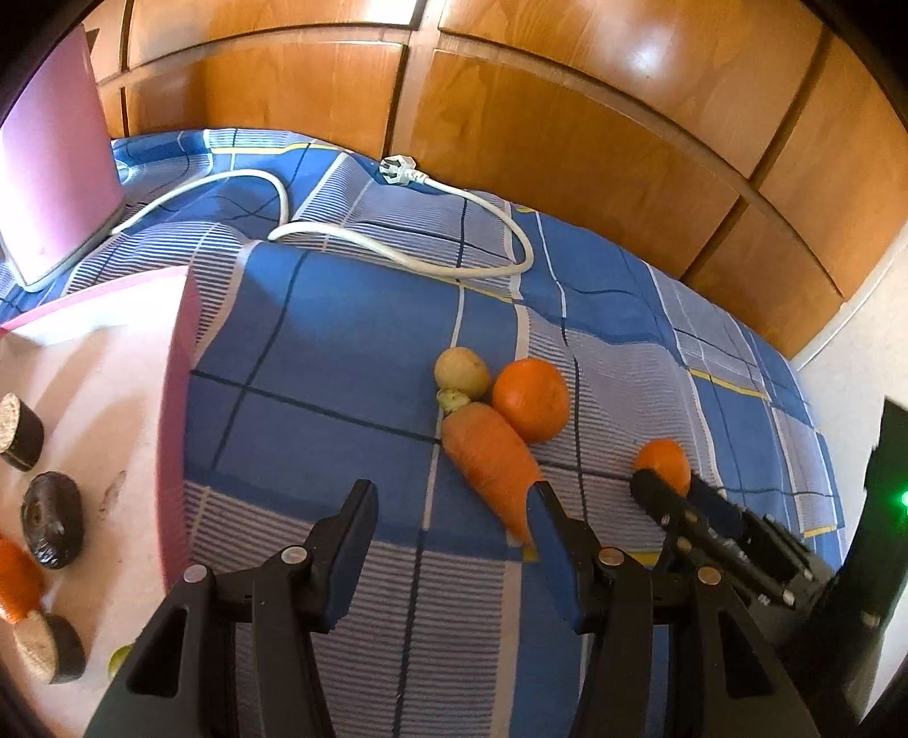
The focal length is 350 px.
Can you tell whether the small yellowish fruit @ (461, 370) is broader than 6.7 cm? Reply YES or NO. NO.
